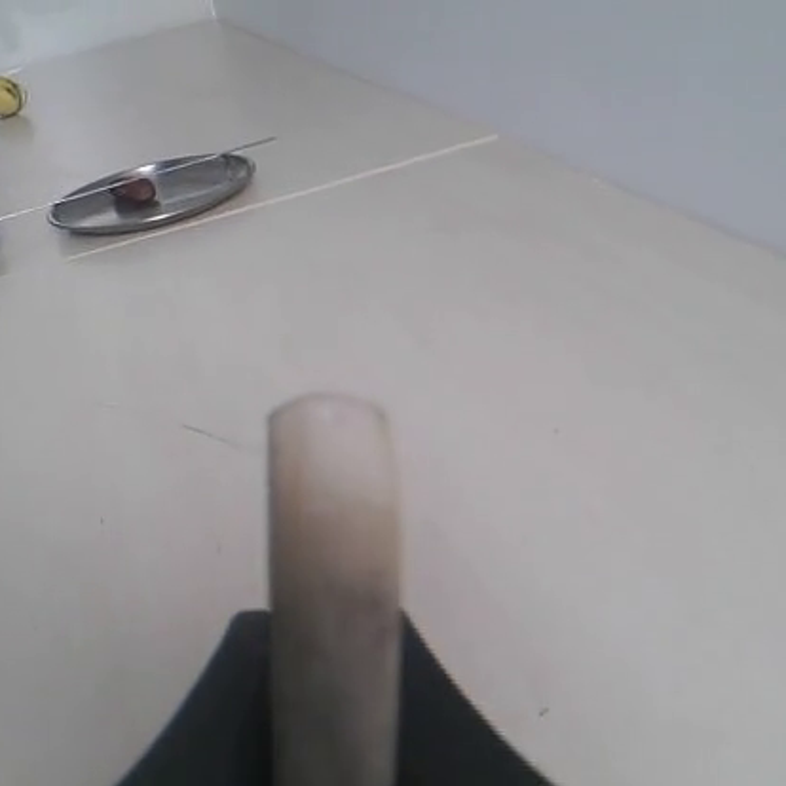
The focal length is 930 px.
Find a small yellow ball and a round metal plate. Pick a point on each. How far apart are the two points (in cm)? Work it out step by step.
Small yellow ball: at (0, 93), depth ~ 147.8 cm
Round metal plate: at (190, 185), depth ~ 91.1 cm
Difference across the image ~ 46.1 cm
Depth difference = 147.8 - 91.1 = 56.7 cm
Straight-line distance = sqrt(difference across the image**2 + depth difference**2) = sqrt(46.1**2 + 56.7**2) = 73.1 cm
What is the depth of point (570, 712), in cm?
30.7
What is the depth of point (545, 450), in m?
0.43
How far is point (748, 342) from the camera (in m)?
0.48
